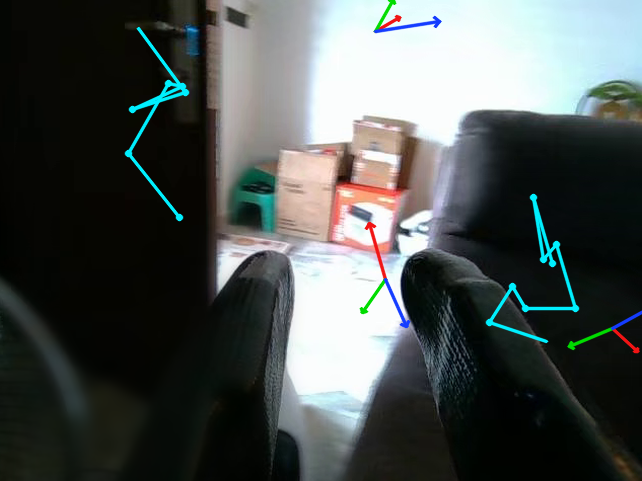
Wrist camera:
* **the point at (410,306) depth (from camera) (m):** 0.103
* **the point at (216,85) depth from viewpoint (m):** 0.868
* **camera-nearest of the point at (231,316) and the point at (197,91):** point at (231,316)
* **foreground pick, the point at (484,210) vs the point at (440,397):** point at (440,397)
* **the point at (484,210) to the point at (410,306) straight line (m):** 0.674
